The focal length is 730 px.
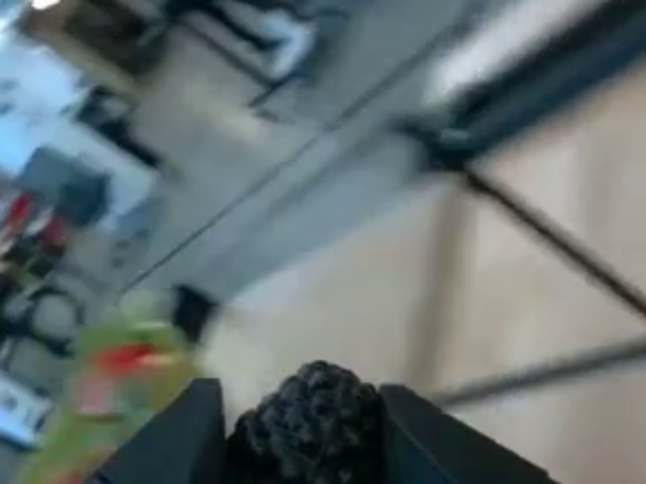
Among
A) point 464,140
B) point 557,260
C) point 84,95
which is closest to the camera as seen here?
point 557,260

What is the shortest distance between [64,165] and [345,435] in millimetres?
4603

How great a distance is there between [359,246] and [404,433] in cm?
61.3

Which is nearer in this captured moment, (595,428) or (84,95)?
(595,428)

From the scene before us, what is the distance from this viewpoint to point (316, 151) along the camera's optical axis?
3.706 metres

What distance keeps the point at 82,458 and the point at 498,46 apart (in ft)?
1.798

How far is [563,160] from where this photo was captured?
0.517 meters

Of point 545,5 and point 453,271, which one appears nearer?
point 453,271

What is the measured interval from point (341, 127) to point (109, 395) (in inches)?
134.85

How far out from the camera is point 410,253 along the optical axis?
61.2cm

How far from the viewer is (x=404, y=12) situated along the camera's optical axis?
377.6cm

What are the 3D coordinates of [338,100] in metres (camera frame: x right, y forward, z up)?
(0.070, 3.896, 0.734)

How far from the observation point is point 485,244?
53.5cm

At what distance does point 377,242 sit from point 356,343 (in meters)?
0.110

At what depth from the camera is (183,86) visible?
4.478m

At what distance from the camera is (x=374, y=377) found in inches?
21.76

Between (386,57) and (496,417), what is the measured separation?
336.0cm

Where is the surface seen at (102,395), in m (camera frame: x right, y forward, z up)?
(-0.084, 0.267, -0.058)

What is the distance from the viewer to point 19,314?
10.605 ft

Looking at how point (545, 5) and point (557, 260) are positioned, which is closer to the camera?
point (557, 260)

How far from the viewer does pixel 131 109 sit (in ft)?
14.541

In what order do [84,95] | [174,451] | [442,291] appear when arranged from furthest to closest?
1. [84,95]
2. [442,291]
3. [174,451]

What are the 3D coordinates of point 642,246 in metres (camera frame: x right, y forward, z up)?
(0.169, 0.414, -0.003)
